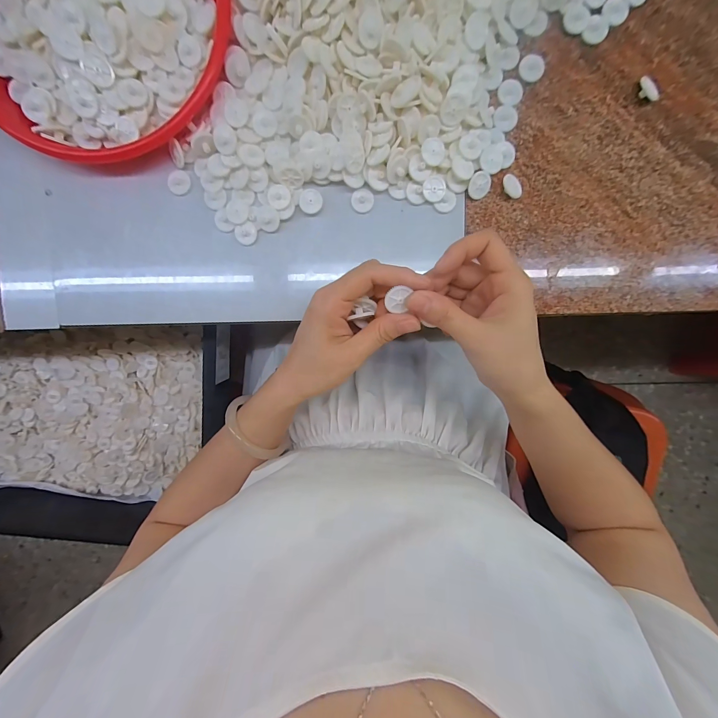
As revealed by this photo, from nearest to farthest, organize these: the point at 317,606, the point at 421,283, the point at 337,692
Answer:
the point at 337,692 → the point at 317,606 → the point at 421,283

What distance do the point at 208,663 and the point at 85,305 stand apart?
1.057 ft

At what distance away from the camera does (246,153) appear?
0.897ft

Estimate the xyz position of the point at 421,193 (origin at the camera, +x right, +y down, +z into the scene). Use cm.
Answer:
(5.7, -15.1, 28.4)

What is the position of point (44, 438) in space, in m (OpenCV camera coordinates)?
(-0.526, 0.134, 0.521)

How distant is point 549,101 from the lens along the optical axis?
28.3 cm

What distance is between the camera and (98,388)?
0.489 meters

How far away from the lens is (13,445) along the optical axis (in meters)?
0.529

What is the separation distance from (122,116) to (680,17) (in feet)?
1.637

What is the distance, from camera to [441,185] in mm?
284

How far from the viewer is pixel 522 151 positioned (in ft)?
0.944

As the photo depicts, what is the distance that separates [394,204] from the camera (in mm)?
291

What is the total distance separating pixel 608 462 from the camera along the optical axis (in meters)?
0.280

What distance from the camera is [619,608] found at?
162 mm

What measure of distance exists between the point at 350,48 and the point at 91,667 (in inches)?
17.18

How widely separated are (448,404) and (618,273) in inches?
8.04

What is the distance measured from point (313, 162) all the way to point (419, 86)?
10.3cm

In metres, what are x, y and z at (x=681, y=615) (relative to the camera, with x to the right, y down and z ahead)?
(0.206, 0.164, 0.198)

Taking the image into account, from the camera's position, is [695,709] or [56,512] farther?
[56,512]

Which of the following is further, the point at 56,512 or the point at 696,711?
the point at 56,512

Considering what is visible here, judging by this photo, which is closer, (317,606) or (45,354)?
(317,606)

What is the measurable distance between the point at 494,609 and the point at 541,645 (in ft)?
0.077

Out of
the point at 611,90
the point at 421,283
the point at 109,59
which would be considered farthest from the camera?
the point at 611,90
